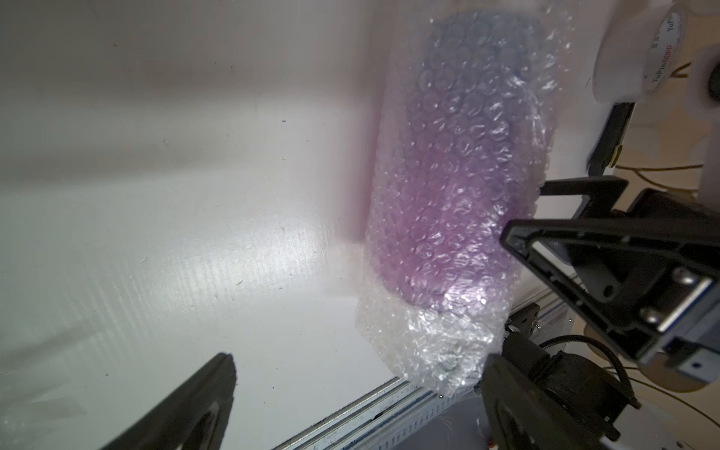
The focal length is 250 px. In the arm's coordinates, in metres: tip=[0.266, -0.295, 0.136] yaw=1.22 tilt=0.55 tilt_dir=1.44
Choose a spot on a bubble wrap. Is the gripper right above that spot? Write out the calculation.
Bubble wrap: at (473, 85)
Where the gripper would land: (279, 245)
Error right in the image: about 0.099 m
Error up in the image: about 0.099 m
Image right, in the arm's axes = (cos(yaw), sin(yaw)) = (cos(1.22), sin(1.22)) = (0.344, 0.939)
Image up, in the arm's axes = (-sin(yaw), cos(yaw)) = (-0.939, 0.344)
Move = error right * image right + error up * image up = 0.099 * (0.344, 0.939) + 0.099 * (-0.939, 0.344) = (-0.059, 0.127) m
New position = tip + move = (0.266, -0.295) + (-0.059, 0.127) = (0.207, -0.168) m
Distance to move = sqrt((-0.059)^2 + 0.127^2) = 0.140 m
Lined up (within 0.02 m)? 0.140 >= 0.02, so no
